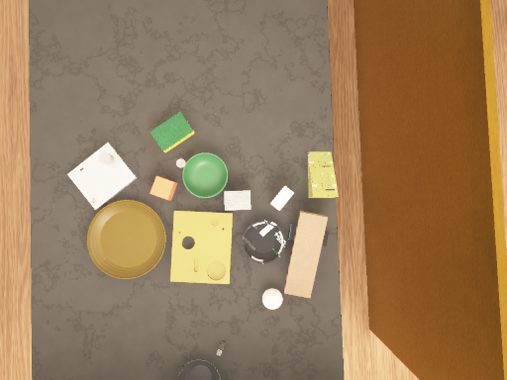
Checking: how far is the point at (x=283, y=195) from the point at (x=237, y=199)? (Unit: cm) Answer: 11.8 cm
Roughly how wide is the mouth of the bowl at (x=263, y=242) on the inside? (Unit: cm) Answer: 10.1 cm
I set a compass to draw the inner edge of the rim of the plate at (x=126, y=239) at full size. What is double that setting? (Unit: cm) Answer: 19.8 cm
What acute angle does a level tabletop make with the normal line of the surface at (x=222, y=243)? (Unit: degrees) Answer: 90 deg
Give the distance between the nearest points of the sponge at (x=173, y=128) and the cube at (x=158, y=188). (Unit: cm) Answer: 6.6 cm
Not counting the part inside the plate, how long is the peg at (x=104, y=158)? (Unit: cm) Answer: 3.0 cm
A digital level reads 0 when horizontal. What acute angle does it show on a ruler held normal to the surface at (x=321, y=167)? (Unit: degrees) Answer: 54 deg
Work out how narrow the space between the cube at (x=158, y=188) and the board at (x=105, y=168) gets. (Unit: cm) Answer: 5.6 cm
